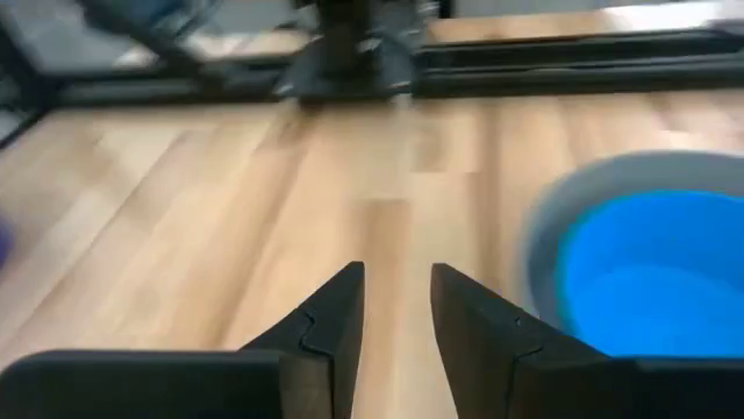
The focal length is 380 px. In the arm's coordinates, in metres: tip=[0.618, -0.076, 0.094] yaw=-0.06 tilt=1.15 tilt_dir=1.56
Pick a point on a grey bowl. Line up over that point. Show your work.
Grey bowl: at (543, 233)
Where the gripper would land: (415, 398)
Error right in the picture ~ 0.066 m
Error up in the picture ~ 0.052 m
Picture right, in the arm's axes = (cos(yaw), sin(yaw)) = (cos(-0.06), sin(-0.06)) = (0.998, -0.060)
Picture up, in the arm's axes = (-sin(yaw), cos(yaw)) = (0.060, 0.998)
Move = error right * picture right + error up * picture up = 0.066 * (0.998, -0.060) + 0.052 * (0.060, 0.998) = (0.069, 0.048) m
New position = tip + move = (0.618, -0.076) + (0.069, 0.048) = (0.687, -0.028) m
Distance to move = sqrt(0.069**2 + 0.048**2) = 0.084 m
Already lined up (within 0.02 m)? 0.084 >= 0.02, so no
